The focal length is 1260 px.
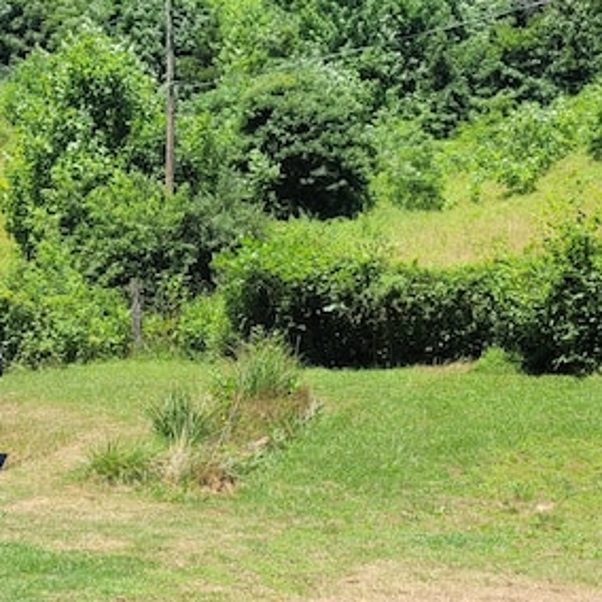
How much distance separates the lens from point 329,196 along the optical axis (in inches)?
1430

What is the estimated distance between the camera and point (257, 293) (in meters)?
24.7

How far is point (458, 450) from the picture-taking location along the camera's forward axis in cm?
1724

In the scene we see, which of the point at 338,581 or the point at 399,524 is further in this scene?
the point at 399,524

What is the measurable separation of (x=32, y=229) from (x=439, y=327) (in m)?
15.0

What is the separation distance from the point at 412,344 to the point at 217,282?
7017 millimetres

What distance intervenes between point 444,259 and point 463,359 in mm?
4045

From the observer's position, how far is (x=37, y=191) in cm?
3530

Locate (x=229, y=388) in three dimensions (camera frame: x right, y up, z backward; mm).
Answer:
(-1080, -1337, -19067)

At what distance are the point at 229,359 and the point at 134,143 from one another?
41.7 feet

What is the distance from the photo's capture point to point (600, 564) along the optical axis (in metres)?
12.6

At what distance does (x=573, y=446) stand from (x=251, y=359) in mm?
5246

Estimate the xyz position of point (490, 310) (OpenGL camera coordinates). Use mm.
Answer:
(3339, -193, -22953)

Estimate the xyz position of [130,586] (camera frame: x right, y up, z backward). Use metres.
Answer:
(-1.38, -2.32, -10.03)

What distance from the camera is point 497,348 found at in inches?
894

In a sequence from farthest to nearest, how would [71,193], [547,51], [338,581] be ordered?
[547,51], [71,193], [338,581]

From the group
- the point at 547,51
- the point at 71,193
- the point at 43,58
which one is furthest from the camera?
the point at 547,51

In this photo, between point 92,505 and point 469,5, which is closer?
point 92,505

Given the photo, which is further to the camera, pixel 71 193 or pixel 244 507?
pixel 71 193

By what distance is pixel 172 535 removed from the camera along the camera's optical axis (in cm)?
1278

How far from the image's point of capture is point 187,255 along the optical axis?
29743mm

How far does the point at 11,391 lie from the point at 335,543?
41.5ft

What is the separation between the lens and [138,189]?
107 ft
